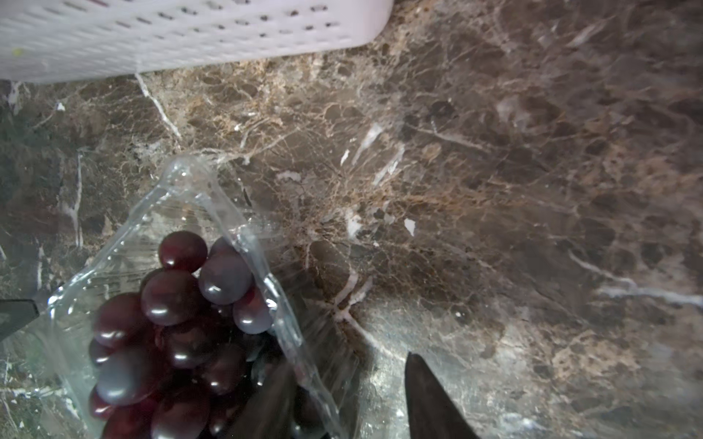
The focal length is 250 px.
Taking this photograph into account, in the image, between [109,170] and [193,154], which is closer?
[193,154]

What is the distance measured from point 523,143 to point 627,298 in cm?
7.7

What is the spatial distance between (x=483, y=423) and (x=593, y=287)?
81 mm

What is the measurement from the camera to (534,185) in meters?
0.11

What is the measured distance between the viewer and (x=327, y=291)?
0.15 meters

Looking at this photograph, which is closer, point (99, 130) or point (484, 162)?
point (484, 162)

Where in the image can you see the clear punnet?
(182, 178)

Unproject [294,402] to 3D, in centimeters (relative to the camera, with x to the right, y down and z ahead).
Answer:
(-2.0, 6.2, 9.3)

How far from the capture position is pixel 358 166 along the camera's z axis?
13.6cm

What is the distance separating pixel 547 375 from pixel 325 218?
0.431 ft

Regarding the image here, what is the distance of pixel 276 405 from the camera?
7.0 centimetres

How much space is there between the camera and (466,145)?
0.12m

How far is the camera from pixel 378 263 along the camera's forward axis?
0.447 feet

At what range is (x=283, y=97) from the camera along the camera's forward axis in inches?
5.75

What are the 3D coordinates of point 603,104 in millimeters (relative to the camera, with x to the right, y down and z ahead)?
(110, -49, 105)

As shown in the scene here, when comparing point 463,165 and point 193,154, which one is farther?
point 193,154

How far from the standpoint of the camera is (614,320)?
0.11 meters

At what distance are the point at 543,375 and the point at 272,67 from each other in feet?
0.69
